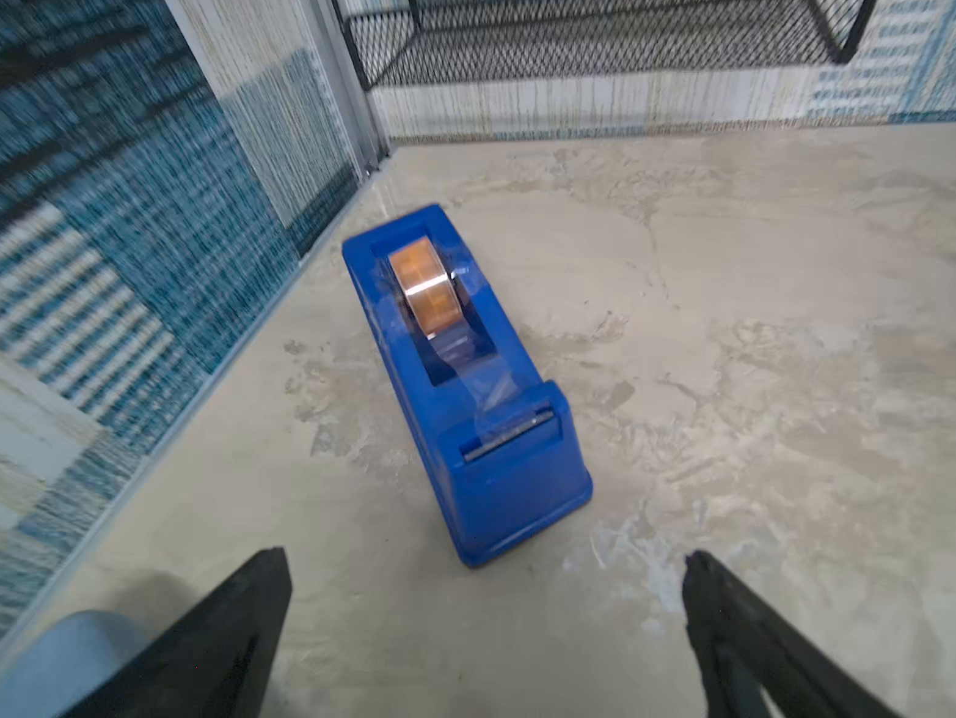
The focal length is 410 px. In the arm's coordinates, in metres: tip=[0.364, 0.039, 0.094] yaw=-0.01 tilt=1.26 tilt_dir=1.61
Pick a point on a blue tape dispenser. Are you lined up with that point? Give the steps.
Blue tape dispenser: at (471, 397)
Where the gripper would land if it went straight down: (516, 651)
Error right in the picture ~ -0.009 m
Error up in the picture ~ 0.069 m
Picture right, in the arm's axes = (cos(yaw), sin(yaw)) = (cos(-0.01), sin(-0.01)) = (1.000, -0.010)
Picture up, in the arm's axes = (-sin(yaw), cos(yaw)) = (0.010, 1.000)
Move = error right * picture right + error up * picture up = -0.009 * (1.000, -0.010) + 0.069 * (0.010, 1.000) = (-0.008, 0.069) m
Target = tip + move = (0.364, 0.039) + (-0.008, 0.069) = (0.356, 0.108) m
Length of the move = sqrt((-0.008)**2 + 0.069**2) = 0.069 m
Lined up (within 0.02 m)? 0.069 >= 0.02, so no
